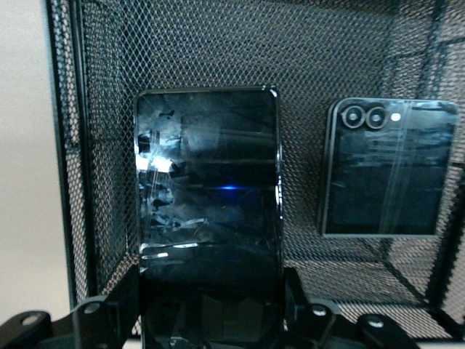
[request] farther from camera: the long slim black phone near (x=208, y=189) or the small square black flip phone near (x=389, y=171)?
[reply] small square black flip phone
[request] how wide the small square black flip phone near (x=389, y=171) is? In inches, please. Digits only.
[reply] 2.8
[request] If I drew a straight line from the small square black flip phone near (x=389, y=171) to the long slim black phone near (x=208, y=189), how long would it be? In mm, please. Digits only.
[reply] 105
